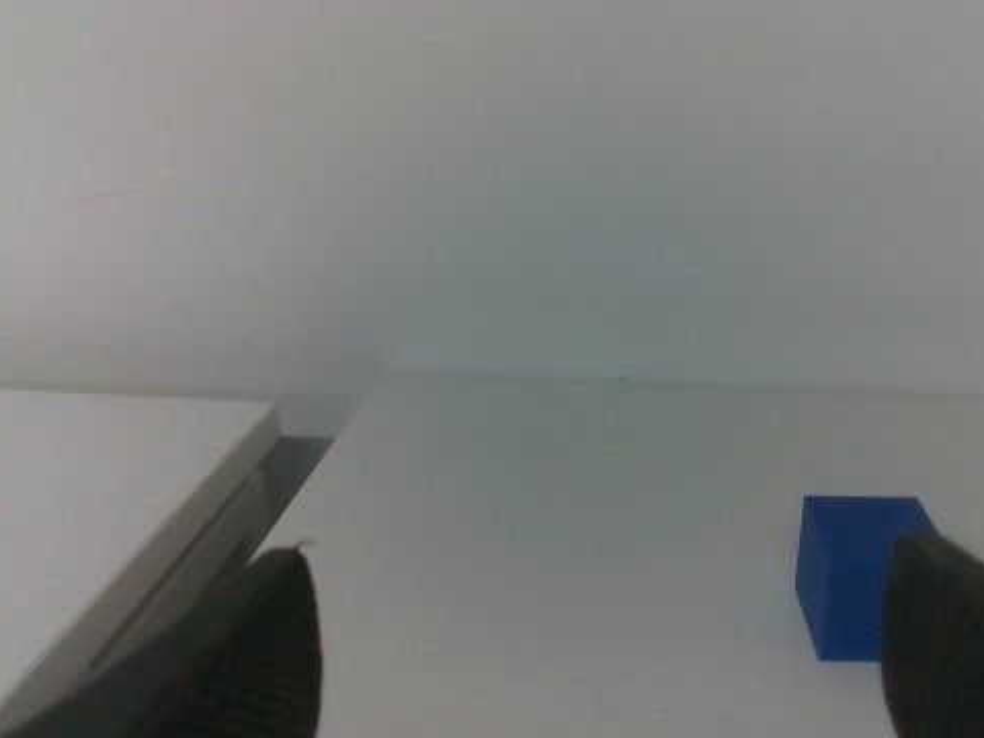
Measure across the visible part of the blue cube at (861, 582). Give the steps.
True size ≈ 7.1 cm
Edge pixels: (853, 660), (870, 497)
Size in the image = √((870 − 853)² + (660 − 497)²) = 164 px
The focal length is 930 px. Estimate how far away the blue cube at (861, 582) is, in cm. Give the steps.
Depth = focal length × true size / size in the image = 930 × 7.1 / 164 = 40.3 cm
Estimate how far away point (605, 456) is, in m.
0.558
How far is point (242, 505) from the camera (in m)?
0.571
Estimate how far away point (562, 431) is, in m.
0.588
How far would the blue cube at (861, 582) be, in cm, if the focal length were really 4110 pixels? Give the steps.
Depth = focal length × true size / size in the image = 4110 × 7.1 / 164 = 177.9 cm
